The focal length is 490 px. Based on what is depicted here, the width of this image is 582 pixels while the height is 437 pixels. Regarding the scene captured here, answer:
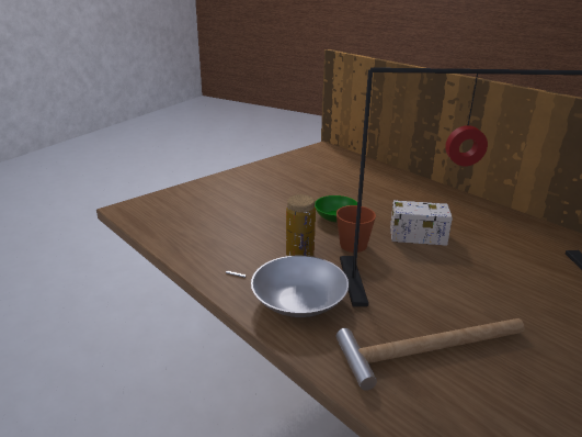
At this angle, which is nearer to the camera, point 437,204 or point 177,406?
point 437,204

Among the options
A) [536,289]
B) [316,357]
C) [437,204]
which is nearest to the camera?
[316,357]

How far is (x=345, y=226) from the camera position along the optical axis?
1.038 m

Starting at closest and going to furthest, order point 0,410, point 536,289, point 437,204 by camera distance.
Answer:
point 536,289 → point 437,204 → point 0,410

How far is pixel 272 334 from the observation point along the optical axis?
2.753 ft

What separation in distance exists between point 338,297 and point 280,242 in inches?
10.10

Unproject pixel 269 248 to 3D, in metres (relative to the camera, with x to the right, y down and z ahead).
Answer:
(-0.047, 0.066, 1.083)

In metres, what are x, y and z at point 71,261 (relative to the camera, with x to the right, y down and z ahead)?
(-0.989, 0.196, 2.267)

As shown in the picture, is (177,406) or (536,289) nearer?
(536,289)

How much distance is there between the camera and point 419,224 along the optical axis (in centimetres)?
108.5

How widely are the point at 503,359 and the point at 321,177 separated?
782mm

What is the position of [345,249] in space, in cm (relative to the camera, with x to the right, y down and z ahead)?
(12.2, 6.9, 107.6)

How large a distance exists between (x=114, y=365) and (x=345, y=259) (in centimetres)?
107.2

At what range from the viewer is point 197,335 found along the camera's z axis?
183.8 cm

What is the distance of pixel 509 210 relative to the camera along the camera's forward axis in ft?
4.139

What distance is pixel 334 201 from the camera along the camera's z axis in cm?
124.7

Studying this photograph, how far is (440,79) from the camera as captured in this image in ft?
4.298

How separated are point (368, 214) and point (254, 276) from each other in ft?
1.033

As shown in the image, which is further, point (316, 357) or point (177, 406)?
point (177, 406)

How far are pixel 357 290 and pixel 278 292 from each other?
0.493 ft

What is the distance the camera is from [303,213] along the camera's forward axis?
98.2cm

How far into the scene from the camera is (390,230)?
3.794 ft

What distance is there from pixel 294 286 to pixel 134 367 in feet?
3.251
